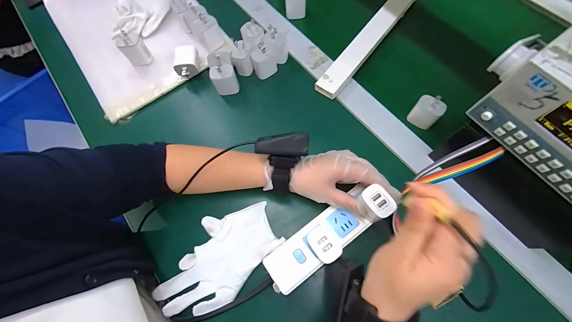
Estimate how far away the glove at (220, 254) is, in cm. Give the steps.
Opposite edges: (265, 201), (165, 316)
Real size ≈ 21.6 cm
Size in the image = √((265 − 165)² + (316 − 201)²) = 152 px
Focal length ≈ 250 px
Depth = focal length × real size / size in the image = 250 × 21.6 / 152 = 35.5 cm
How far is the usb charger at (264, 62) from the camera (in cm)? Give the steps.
Opposite edges: (255, 49), (271, 76)
Real size ≈ 5.7 cm
Size in the image = √((271 − 255)² + (76 − 49)²) = 31 px
Depth = focal length × real size / size in the image = 250 × 5.7 / 31 = 46.0 cm
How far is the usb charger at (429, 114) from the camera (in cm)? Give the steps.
Opposite edges: (439, 95), (416, 127)
Real size ≈ 6.4 cm
Size in the image = √((439 − 416)² + (127 − 95)²) = 39 px
Depth = focal length × real size / size in the image = 250 × 6.4 / 39 = 41.0 cm
